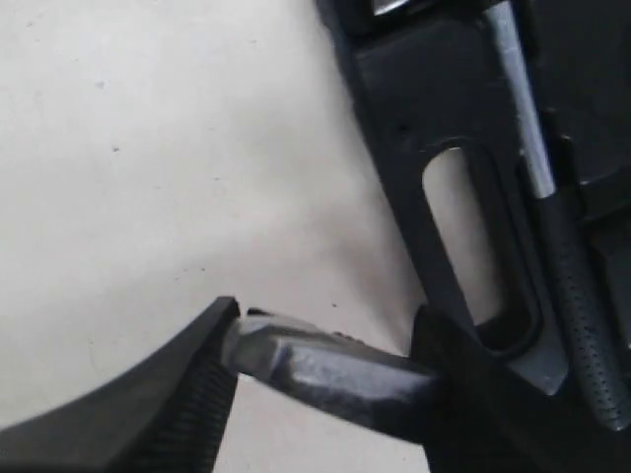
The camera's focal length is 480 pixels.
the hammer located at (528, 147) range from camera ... 19.5 cm
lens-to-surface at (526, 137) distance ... 19.4 cm
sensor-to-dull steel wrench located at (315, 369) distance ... 8.7 cm
